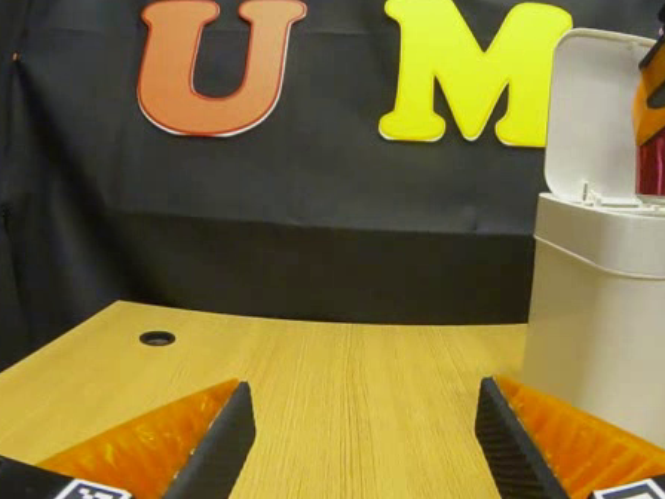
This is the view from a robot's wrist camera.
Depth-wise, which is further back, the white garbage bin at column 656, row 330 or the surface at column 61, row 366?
The surface at column 61, row 366.
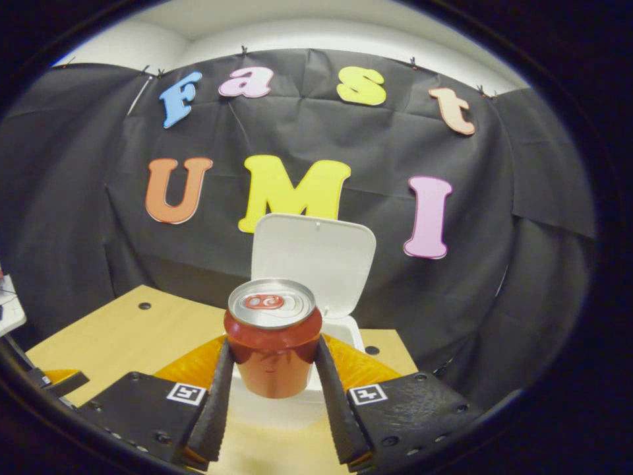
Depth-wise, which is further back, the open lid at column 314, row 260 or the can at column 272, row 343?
The open lid.
